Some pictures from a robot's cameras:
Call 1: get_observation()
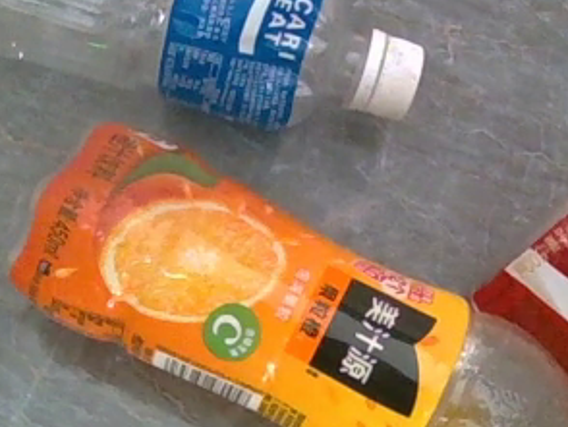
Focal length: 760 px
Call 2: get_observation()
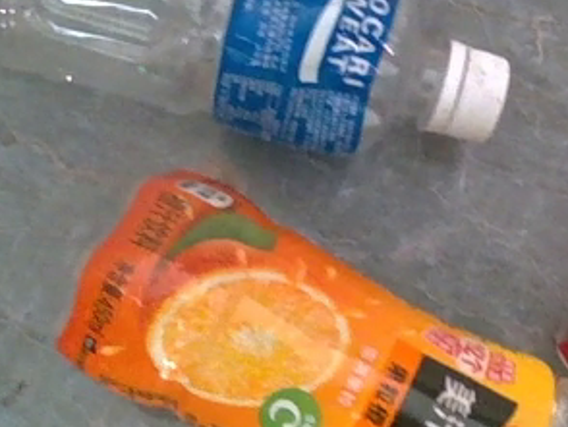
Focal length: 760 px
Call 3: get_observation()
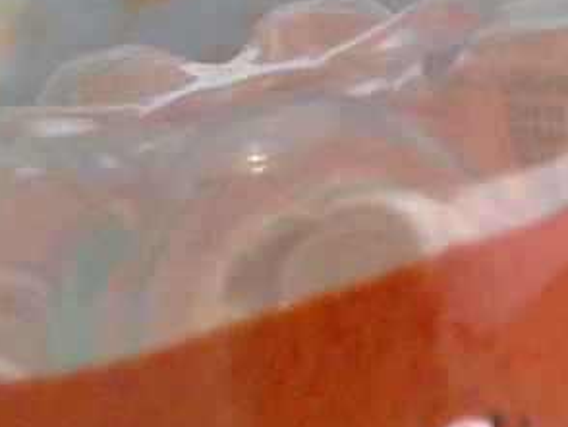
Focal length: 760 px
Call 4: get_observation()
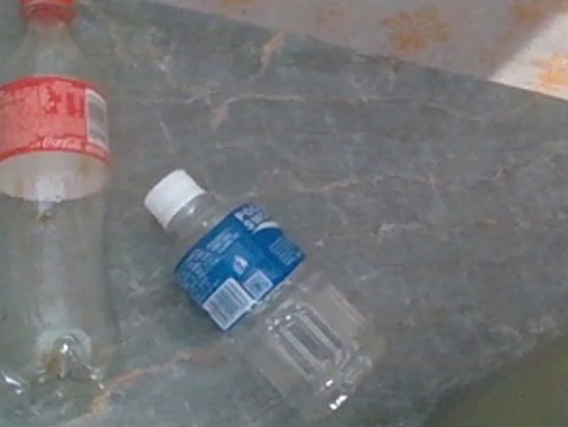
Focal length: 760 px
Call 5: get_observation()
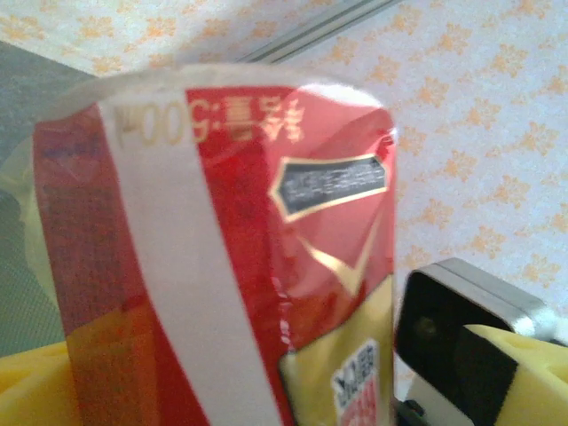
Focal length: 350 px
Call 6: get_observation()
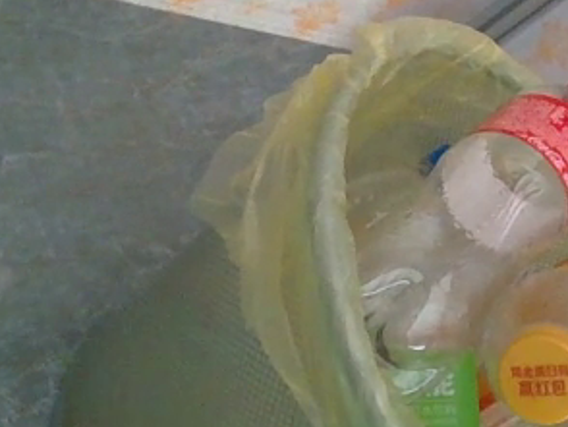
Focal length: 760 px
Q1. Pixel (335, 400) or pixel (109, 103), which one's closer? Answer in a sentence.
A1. Pixel (335, 400) is the nearer one.

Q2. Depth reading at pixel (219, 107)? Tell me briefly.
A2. Roughly 65.7 centimeters from the viewpoint.

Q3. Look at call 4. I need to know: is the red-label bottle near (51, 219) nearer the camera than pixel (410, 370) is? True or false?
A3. True

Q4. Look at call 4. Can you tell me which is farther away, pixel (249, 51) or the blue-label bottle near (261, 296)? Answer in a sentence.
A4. Pixel (249, 51) sits farther back.

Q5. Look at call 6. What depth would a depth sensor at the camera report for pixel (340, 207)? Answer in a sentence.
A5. I'd estimate 25.3 centimeters.

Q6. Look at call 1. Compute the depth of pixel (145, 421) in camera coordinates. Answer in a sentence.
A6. The camera is 25.2 centimeters from pixel (145, 421).

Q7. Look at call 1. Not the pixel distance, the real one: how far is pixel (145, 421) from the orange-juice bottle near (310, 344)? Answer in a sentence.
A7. It's about 7.3 centimeters.

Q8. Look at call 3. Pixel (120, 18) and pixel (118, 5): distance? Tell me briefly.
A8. 1.1 centimeters or so.

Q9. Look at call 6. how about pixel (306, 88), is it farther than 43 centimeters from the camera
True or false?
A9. False

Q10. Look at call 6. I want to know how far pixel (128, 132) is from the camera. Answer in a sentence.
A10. It's roughly 58.5 centimeters from the lens.

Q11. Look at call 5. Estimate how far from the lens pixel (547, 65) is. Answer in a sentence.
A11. Its depth is about 56.5 centimeters.

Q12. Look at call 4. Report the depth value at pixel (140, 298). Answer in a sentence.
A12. It's about 45.5 centimeters away.

